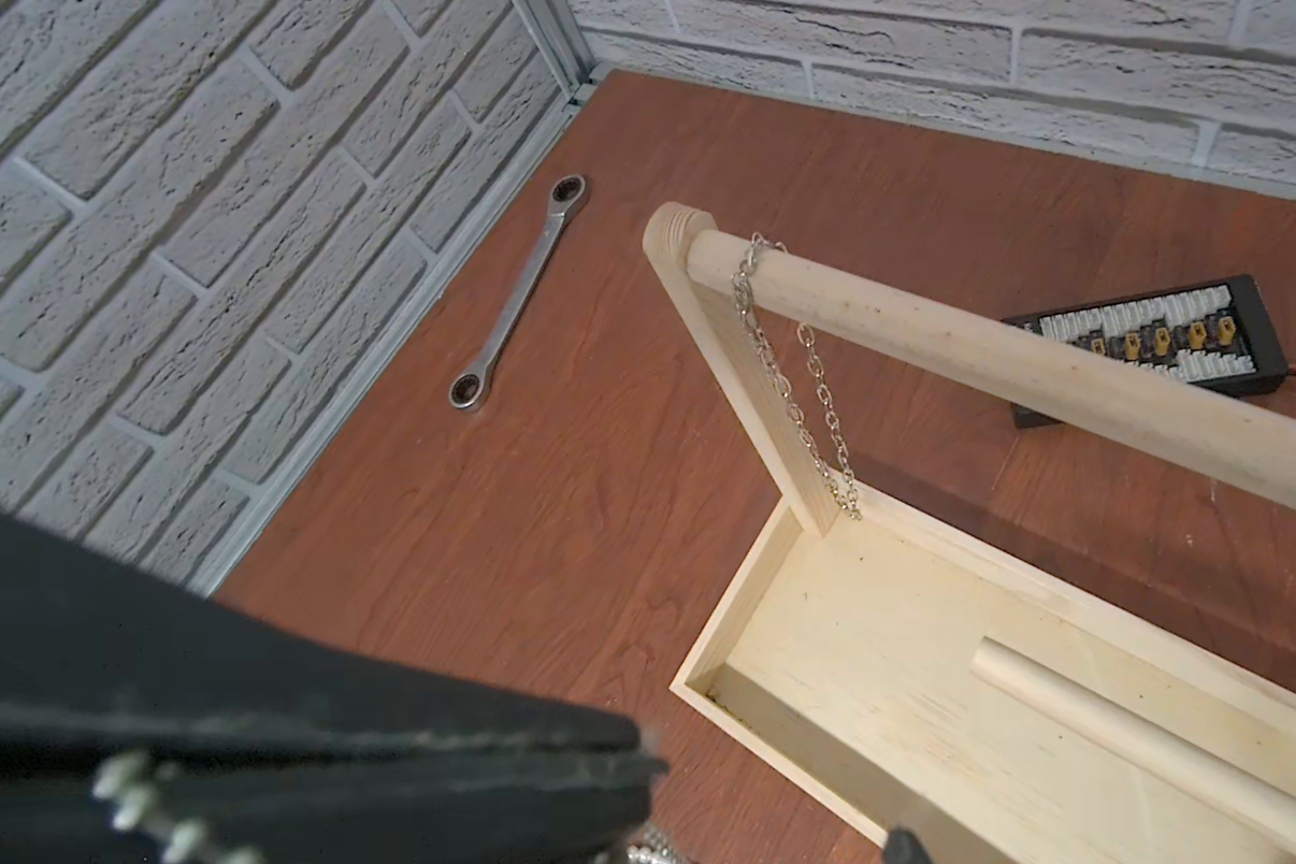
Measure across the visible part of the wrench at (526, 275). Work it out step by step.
Real size ≈ 22.5 cm
Edges: (460, 409), (576, 175)
Size in the image = √((576 − 460)² + (409 − 175)²) = 261 px
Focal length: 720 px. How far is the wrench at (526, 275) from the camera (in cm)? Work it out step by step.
Depth = focal length × real size ÷ size in the image = 720 × 22.5 ÷ 261 = 62.1 cm
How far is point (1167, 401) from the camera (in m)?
0.18
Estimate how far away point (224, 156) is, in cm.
54.9
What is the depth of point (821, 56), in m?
0.60
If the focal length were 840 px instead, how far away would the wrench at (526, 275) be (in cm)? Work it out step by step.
Depth = focal length × real size ÷ size in the image = 840 × 22.5 ÷ 261 = 72.4 cm
